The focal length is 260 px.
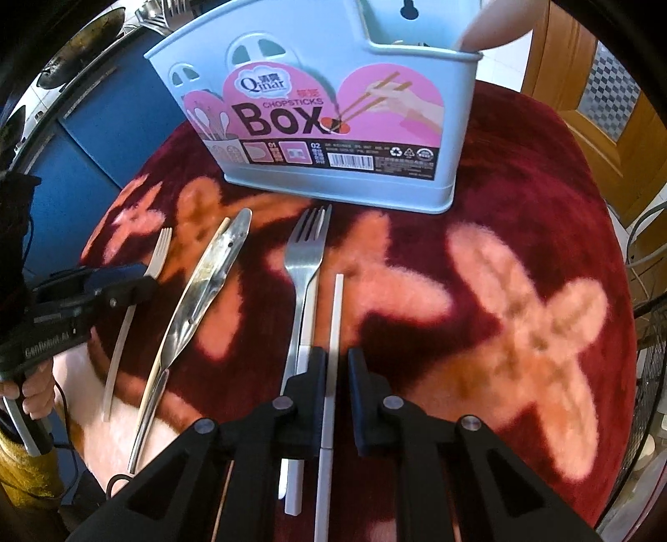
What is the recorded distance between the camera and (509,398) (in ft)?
0.32

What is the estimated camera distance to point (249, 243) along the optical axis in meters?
0.16

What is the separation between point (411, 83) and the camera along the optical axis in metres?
0.08

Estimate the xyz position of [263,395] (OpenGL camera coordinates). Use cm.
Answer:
(-3.6, -5.3, -11.8)

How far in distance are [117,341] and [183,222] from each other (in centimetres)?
11.2

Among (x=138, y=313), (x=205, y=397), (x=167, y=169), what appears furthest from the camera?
(x=167, y=169)

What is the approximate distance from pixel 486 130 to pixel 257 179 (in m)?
0.21

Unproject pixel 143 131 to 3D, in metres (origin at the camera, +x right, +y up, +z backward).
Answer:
(-0.446, 0.368, -0.383)

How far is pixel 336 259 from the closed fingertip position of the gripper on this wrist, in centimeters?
5.6

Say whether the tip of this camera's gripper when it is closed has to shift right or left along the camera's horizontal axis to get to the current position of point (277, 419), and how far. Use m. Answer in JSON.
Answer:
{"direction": "left", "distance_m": 0.017}

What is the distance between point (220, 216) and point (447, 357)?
0.588ft

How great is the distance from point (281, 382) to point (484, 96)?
1.179 ft

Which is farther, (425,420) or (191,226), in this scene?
(191,226)

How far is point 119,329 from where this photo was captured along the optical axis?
0.15 metres

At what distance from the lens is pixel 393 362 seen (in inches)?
4.58

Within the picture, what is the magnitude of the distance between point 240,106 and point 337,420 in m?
0.17

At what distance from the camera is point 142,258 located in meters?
0.17

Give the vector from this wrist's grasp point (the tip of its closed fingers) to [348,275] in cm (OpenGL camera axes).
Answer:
(0.7, 4.4, -1.0)

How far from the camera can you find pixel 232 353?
5.07 inches

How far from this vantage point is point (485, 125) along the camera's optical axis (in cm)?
18.1

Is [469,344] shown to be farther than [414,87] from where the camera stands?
Yes

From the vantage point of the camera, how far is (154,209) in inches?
7.83

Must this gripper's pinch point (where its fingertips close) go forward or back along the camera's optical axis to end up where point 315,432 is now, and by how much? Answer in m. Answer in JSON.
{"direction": "back", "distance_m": 0.064}

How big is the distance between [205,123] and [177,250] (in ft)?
0.32

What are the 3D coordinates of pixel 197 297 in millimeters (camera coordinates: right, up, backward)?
(-83, -5, -140)

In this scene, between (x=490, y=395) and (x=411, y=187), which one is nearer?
(x=490, y=395)

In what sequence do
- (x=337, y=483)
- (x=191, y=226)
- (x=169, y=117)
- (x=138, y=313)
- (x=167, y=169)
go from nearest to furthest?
(x=337, y=483) → (x=138, y=313) → (x=191, y=226) → (x=167, y=169) → (x=169, y=117)
